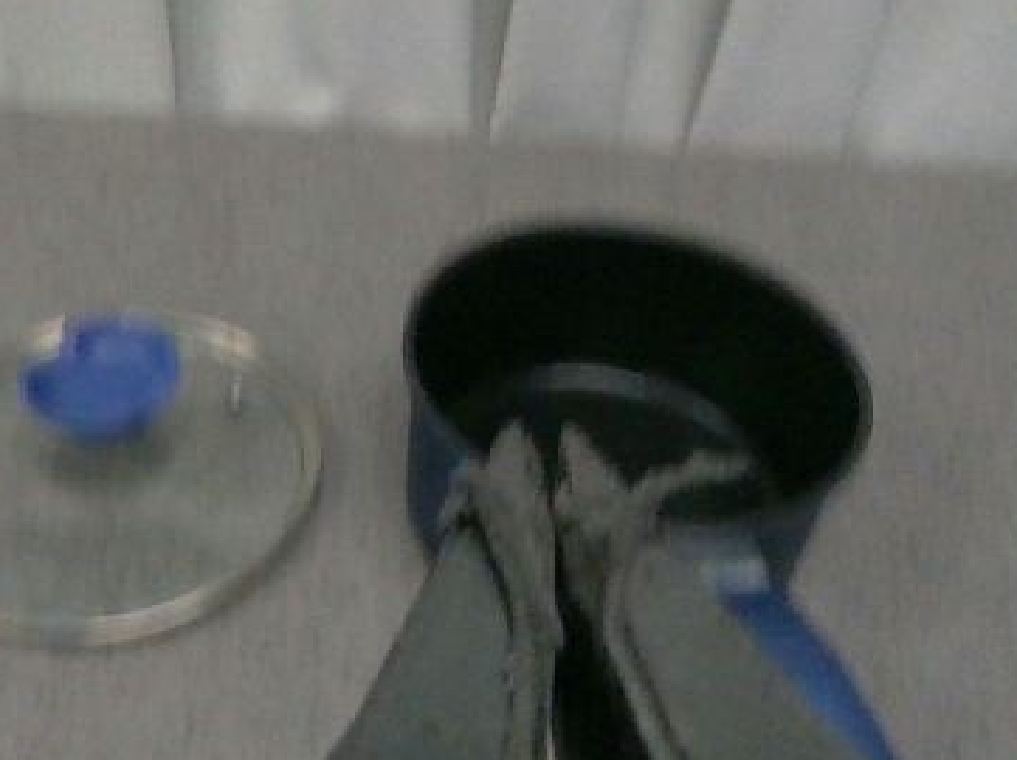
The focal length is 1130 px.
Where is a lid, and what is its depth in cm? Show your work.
Location: (105, 477)
Endpoints: (107, 316), (107, 643)
Apparent size = 643 - 316 = 327 px
Real size ~ 12.8 cm
Distance = focal length * real size / apparent size = 1130 * 12.8 / 327 = 44.2 cm
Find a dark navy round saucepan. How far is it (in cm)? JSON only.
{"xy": [652, 342], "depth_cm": 49.5}
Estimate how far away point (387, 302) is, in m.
0.563
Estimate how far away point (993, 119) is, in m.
0.693
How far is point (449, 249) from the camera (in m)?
0.606
